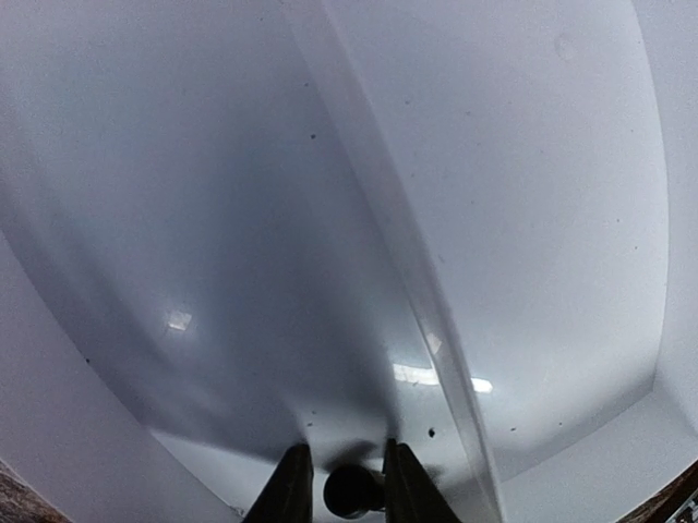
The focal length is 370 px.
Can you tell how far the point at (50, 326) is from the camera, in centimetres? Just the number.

7

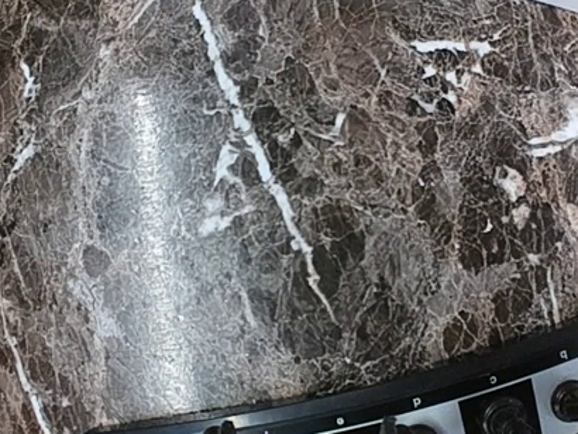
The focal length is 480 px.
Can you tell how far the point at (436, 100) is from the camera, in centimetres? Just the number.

21

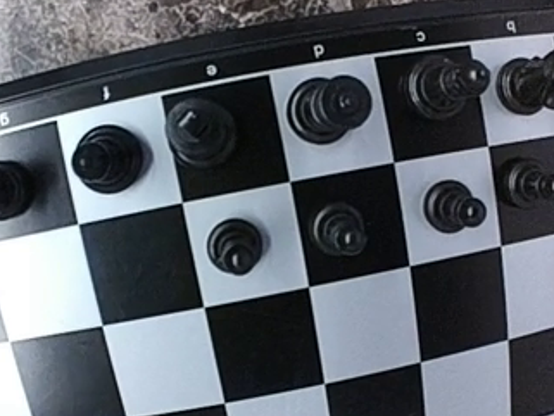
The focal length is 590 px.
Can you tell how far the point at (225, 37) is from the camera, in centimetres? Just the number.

17

